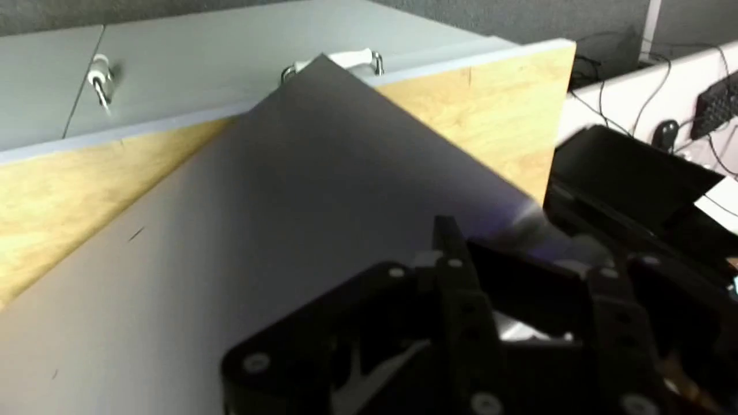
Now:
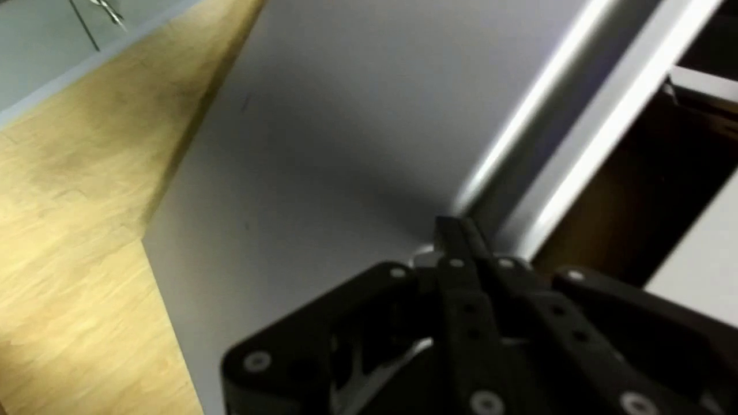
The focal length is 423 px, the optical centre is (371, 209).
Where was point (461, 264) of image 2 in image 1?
on the gripper
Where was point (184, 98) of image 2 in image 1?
[120, 208]
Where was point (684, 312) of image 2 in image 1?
on the gripper
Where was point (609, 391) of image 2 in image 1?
on the gripper
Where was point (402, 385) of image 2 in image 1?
on the gripper
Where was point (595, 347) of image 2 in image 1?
on the gripper
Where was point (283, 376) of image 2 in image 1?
on the gripper
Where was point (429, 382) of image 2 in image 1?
on the gripper
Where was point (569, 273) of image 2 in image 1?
on the gripper
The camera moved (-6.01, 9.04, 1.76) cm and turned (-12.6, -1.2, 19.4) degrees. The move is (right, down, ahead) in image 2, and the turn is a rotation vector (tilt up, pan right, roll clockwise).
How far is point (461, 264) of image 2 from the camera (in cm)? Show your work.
Same point in image 1: it moves with the camera, so can't triangulate
Depth by eye ≈ 12.7 cm
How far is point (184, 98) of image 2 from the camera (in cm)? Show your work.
Same point in image 1: (120, 208)
Lens distortion: small
Without the rotation = (120, 208) rotated by (12.6, 1.2, -19.4) degrees = (129, 198)
Shift in y = 198 - 98 = 100 px
Pixels from centre = 198 - 209 = -11 px
Depth = (focal length × move down - pixels from centre × move ahead) / shift = (423 × 9.04 - (-11) × 1.76) / 100 = (3823.92 - (-19.36)) / 100 = 3843.28 / 100 = 38.4 cm
